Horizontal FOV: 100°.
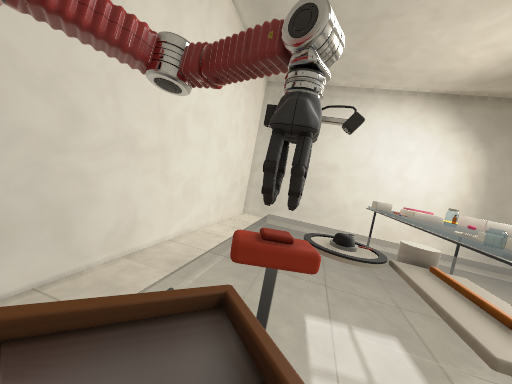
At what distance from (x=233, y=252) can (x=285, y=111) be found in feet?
0.66

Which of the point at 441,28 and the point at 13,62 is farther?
the point at 441,28

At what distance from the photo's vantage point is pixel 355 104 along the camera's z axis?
13.968 feet

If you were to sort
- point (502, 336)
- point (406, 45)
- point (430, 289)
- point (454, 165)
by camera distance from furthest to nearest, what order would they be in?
point (454, 165) > point (406, 45) > point (430, 289) > point (502, 336)

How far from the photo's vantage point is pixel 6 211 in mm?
1064

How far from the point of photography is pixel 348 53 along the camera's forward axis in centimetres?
327.4

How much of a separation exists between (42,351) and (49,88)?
5.033 feet

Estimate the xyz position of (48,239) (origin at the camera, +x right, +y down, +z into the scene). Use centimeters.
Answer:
(-121.7, 27.9, 126.4)

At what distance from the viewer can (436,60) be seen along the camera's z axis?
10.062 ft

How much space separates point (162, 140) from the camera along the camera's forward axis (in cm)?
200.3

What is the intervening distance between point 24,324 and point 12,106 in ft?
4.69

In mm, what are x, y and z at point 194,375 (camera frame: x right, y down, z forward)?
(-35, 103, 121)

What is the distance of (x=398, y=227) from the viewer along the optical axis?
161.71 inches

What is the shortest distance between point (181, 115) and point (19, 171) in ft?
4.49

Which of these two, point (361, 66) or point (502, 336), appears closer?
point (502, 336)

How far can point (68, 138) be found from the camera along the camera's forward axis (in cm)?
126.0

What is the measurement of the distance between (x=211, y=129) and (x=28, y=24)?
1.88 meters

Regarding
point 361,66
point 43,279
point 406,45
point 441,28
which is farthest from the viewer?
point 361,66

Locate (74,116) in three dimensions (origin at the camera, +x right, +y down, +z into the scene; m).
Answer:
(-1.067, -0.444, 1.268)

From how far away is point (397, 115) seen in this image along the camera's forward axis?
13.369 ft

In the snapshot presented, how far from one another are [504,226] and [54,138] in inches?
151.89

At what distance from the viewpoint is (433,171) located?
3.94 metres
